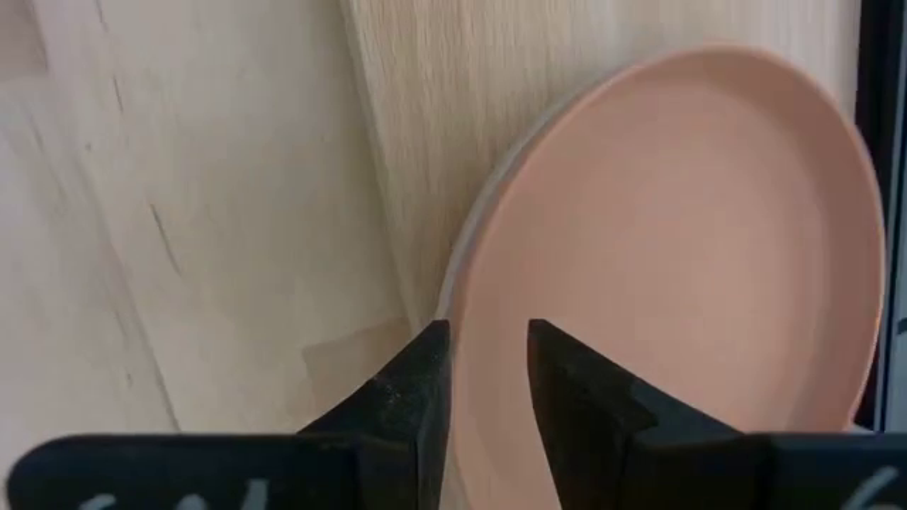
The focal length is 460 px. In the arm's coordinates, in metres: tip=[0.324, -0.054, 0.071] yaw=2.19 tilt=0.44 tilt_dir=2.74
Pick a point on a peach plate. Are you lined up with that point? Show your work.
Peach plate: pixel (680, 242)
Spot straight below the gripper: (410, 282)
Gap right in the picture: about 0.102 m
Gap up in the picture: about 0.016 m
Picture right, in the arm's axes = (cos(yaw), sin(yaw)) = (cos(2.19), sin(2.19)) = (-0.580, 0.814)
Picture up, in the arm's axes = (-sin(yaw), cos(yaw)) = (-0.814, -0.580)
Move = gap right * picture right + gap up * picture up = 0.102 * (-0.580, 0.814) + 0.016 * (-0.814, -0.580) = (-0.072, 0.074) m
Target = tip + move = (0.324, -0.054) + (-0.072, 0.074) = (0.252, 0.020) m
Length of the move = sqrt((-0.072)^2 + 0.074^2) = 0.103 m
Lined up (within 0.02 m)? 0.103 >= 0.02, so no
